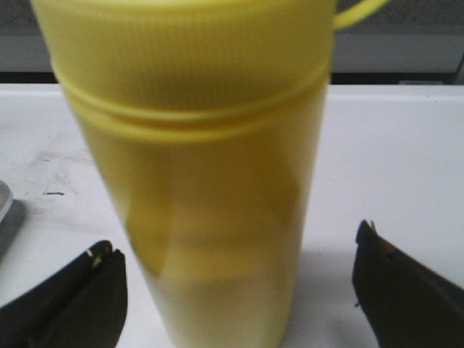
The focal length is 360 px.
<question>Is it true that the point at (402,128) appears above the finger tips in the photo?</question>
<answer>Yes.</answer>
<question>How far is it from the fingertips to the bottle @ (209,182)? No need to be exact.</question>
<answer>About 5 centimetres.</answer>
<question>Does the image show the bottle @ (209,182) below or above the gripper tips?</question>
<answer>Above.</answer>
